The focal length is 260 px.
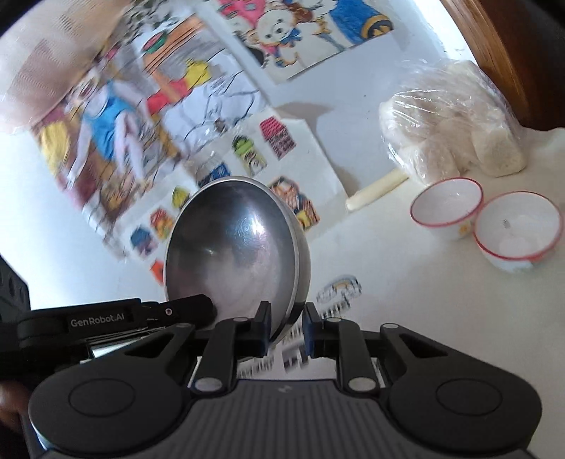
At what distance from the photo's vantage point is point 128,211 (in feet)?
1.279

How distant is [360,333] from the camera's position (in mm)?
88

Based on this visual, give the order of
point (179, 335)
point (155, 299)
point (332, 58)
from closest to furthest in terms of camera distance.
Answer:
point (179, 335), point (332, 58), point (155, 299)

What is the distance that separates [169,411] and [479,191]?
0.960ft

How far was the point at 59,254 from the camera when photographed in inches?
15.71

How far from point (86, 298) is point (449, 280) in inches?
25.21

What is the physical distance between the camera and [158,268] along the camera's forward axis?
435 millimetres

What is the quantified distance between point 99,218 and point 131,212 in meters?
0.071

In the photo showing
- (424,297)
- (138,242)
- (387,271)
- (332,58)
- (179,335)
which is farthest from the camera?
(138,242)

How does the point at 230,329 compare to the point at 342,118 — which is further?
the point at 342,118

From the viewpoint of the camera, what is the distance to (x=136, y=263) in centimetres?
42.7

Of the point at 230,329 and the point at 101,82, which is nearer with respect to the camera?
the point at 230,329

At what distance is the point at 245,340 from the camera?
0.089 m

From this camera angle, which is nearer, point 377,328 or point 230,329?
point 230,329

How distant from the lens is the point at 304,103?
0.360 meters

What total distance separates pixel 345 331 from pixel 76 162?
19.40 inches

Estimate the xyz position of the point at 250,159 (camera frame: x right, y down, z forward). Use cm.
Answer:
(-5.4, -13.2, 38.5)

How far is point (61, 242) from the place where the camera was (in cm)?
39.0

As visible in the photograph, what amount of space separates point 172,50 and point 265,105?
0.184m

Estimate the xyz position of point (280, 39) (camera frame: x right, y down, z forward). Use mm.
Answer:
(-7, -321, 314)

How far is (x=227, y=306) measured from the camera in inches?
7.02

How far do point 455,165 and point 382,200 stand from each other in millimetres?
130

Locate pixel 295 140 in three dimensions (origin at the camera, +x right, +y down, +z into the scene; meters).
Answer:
(0.016, -0.161, 0.381)
